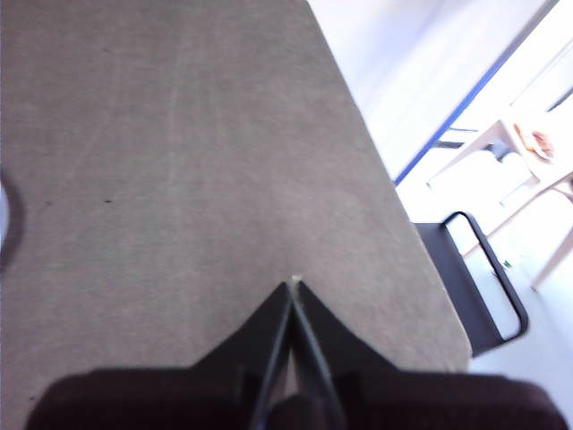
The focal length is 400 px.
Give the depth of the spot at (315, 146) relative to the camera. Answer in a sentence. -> It's roughly 57.0 centimetres from the lens.
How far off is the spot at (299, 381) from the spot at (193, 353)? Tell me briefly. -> About 26.4 centimetres apart.
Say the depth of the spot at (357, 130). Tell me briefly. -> Close to 62.6 centimetres.
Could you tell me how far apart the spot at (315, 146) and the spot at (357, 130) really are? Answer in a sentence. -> The distance is about 9.5 centimetres.
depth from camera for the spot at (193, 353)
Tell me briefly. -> Looks like 35.8 centimetres.
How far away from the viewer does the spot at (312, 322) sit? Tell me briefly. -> Close to 10.0 centimetres.
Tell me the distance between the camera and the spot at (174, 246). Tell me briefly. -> 40.6 centimetres, roughly.
